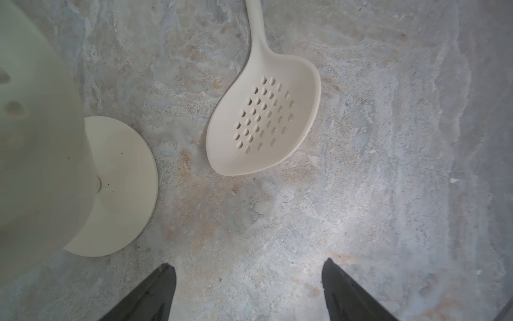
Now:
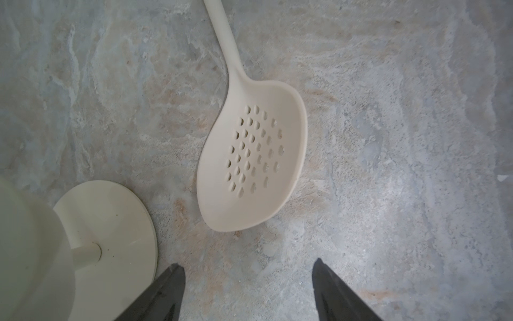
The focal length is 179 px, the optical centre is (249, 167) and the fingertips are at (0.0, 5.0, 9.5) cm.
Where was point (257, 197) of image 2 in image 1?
[262, 154]
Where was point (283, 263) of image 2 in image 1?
[270, 221]
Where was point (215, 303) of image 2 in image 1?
[205, 247]
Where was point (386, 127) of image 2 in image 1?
[376, 122]
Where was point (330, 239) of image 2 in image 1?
[313, 207]
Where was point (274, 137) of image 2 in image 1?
[285, 107]
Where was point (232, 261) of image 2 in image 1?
[226, 213]
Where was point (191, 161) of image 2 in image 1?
[202, 117]
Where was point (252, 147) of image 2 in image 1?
[263, 113]
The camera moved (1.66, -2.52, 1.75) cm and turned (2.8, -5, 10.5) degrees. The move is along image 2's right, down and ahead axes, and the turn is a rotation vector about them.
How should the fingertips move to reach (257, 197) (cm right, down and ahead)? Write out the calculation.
Match in image 1: (262, 154)
Lens distortion: small, but non-square pixels can throw off triangulation
Depth ≈ 13.6 cm
Right of the camera ≈ 0.6 cm
Down from the camera ≈ 2.1 cm
Offset = (right, down, depth) - fingertips = (0.6, 2.1, 13.6) - (0.0, 5.0, 9.5) = (0.6, -2.9, 4.1) cm
If I closed now, would that point be between the fingertips? no
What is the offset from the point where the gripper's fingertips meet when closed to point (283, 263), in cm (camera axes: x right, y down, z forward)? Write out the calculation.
Match in image 1: (270, 221)
Lens distortion: small
With the camera's turn undone = (270, 221) rotated by (-2.8, 5, -10.5) degrees = (297, 225)
Disparity in y = 225 - 263 = -38 px
Pixels from centre = 225 - 167 = 58 px
Depth = (focal length · move down - pixels from centre · move ahead) / disparity = (179 · (-2.52) - 58 · 1.75) / (-38) = (-451.08 - 101.5) / (-38) = -552.58 / (-38) = 14.5 cm
Right of the camera ≈ 2.7 cm
Down from the camera ≈ 7.2 cm
Offset = (right, down, depth) - fingertips = (2.7, 7.2, 14.5) - (0.0, 5.0, 9.5) = (2.7, 2.2, 5.0) cm
If I closed now, would that point be between the fingertips? no
